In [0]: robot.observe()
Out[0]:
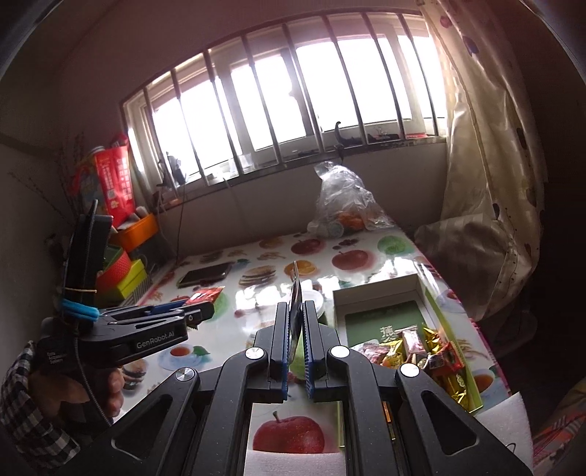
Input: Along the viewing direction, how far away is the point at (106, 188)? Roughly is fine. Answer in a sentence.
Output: The camera is 58 centimeters from the point at (106, 188).
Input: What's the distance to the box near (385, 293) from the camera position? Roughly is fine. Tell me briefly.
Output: Close to 35 centimeters.
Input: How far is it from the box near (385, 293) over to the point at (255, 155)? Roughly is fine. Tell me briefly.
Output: About 61 centimeters apart.
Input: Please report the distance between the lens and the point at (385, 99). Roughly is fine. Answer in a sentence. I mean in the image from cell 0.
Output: The camera is 62 centimeters from the point at (385, 99).
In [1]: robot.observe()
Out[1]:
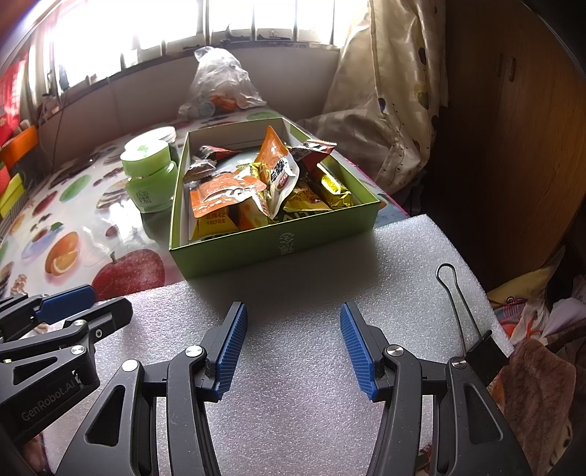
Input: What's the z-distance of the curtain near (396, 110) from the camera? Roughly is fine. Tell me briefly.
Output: Maybe 47 centimeters.
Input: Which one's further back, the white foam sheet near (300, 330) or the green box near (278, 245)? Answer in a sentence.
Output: I'd go with the green box.
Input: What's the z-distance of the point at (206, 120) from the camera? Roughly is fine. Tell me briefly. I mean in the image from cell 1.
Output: Looks like 47 centimeters.
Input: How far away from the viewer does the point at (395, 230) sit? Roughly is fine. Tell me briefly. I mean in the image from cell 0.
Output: About 55 centimeters.
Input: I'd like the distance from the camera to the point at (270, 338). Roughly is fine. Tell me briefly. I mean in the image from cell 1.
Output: Depth: 12 centimeters.
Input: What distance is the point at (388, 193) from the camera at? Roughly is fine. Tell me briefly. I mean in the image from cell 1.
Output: About 55 centimeters.
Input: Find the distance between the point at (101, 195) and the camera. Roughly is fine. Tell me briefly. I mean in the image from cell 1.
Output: About 24 centimeters from the camera.
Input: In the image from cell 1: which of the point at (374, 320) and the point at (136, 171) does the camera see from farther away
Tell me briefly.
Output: The point at (136, 171), by depth.
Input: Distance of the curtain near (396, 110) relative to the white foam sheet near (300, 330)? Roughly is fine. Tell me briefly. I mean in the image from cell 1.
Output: Around 61 centimeters, point to point.
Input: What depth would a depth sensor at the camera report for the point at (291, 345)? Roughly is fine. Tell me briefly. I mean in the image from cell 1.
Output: 11 centimeters from the camera.
